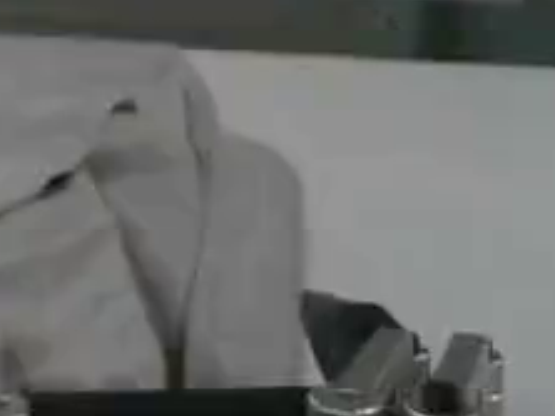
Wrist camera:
Taking 0.2 m as the threshold, is the surface at (150, 103) beyond it from the camera?
(1) No
(2) Yes
(2)
Tell me how far into the scene the surface at (177, 88) sits, measured from the camera.
(1) 0.123 m
(2) 0.807 m
(3) 0.431 m
(4) 0.230 m
(3)
Report the point-to-point distance between the surface at (546, 265) and the surface at (167, 317).
(1) 0.086 m
(2) 0.147 m
(2)
